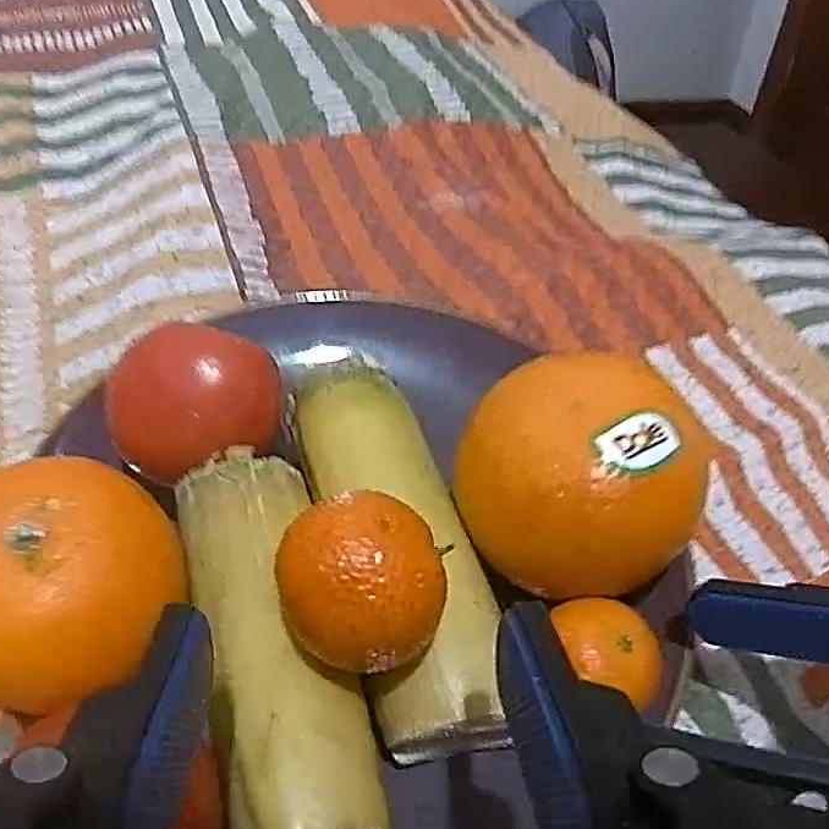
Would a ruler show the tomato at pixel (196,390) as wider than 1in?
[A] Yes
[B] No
A
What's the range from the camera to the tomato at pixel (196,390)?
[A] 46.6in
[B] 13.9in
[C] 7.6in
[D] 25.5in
C
